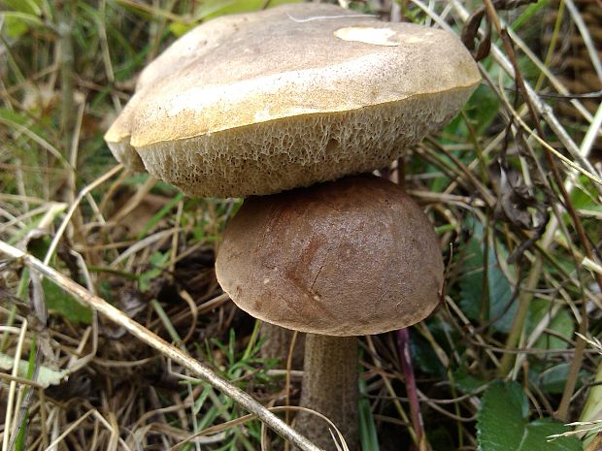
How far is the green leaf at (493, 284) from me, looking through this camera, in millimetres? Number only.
254
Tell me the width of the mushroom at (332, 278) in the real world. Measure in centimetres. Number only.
6
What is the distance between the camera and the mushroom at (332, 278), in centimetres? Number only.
18
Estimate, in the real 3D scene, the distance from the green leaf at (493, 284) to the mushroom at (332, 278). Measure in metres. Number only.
0.09
